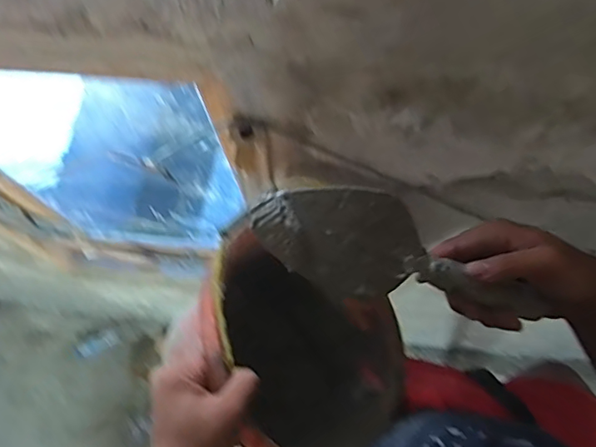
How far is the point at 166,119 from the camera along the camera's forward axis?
91.1 cm

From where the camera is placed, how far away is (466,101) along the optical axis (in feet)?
1.988

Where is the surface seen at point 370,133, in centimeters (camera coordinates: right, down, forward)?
(9.3, -11.6, 70.1)

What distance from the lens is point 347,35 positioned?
1.716 ft

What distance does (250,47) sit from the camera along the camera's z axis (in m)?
0.563

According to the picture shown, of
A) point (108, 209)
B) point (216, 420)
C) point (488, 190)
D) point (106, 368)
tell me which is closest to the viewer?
point (216, 420)

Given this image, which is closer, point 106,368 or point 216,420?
point 216,420

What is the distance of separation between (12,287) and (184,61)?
212.0 cm

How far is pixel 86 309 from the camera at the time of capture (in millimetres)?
2340

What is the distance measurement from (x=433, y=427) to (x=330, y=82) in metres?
0.374

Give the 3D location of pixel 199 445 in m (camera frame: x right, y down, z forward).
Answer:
(-0.083, 0.187, 0.457)

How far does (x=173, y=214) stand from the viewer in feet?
4.617

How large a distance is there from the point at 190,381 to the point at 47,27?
1.310 ft

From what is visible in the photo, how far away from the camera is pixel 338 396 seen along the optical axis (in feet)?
2.276

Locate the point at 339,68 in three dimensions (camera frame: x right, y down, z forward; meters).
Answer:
(0.044, -0.166, 0.583)

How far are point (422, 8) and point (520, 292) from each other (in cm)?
26.3

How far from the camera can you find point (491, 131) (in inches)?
26.25

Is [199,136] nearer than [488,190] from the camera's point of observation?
No

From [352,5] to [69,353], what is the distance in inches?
96.01

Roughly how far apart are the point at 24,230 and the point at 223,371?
3.733ft

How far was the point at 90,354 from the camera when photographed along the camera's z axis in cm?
246.9

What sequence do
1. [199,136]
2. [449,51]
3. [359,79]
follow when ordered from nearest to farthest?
[449,51]
[359,79]
[199,136]
